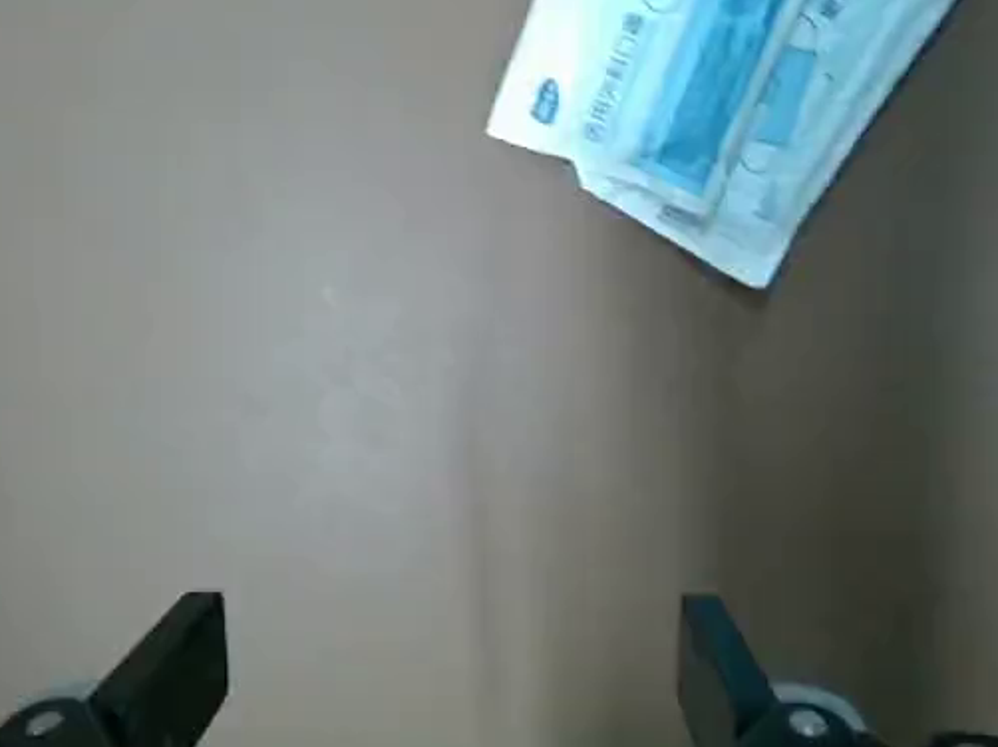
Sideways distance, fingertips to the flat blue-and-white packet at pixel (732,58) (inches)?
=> Best guess: 5.5 in right.
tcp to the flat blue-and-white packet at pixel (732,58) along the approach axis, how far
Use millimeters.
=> Roughly 318 mm.
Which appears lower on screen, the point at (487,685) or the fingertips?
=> The point at (487,685) is lower in the 2D image.
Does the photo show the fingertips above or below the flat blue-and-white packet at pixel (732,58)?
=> In the photo, the fingertips are below the flat blue-and-white packet at pixel (732,58).
